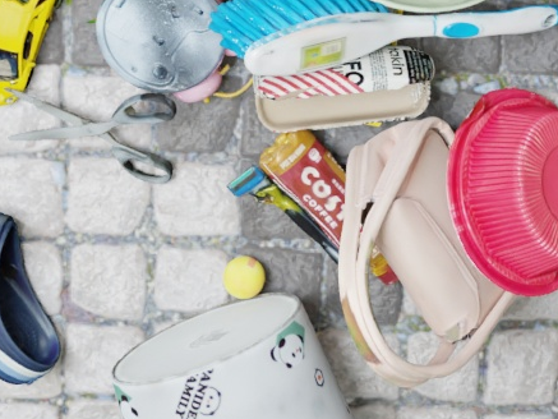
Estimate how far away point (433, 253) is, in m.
0.988
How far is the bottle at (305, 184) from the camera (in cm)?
111.4
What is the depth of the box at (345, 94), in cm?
106.0
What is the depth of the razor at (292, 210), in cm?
113.1
